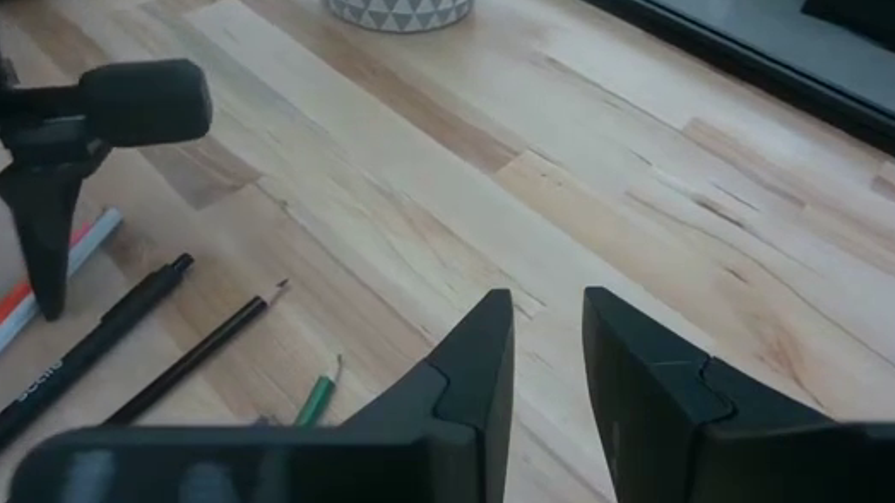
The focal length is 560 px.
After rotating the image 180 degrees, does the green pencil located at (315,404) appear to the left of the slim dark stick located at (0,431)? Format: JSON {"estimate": "yes"}
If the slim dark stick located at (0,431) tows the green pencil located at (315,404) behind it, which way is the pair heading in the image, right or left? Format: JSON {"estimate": "left"}
